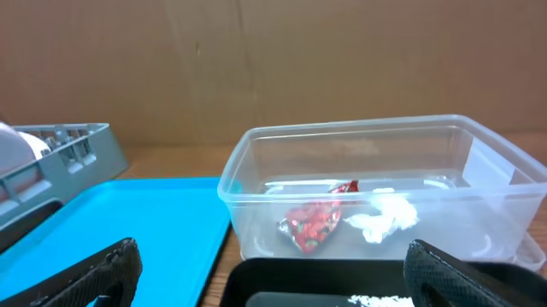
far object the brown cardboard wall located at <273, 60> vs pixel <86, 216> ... The brown cardboard wall located at <273, 60>
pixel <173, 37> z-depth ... 0.580 m
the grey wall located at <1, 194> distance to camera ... Grey wall not visible
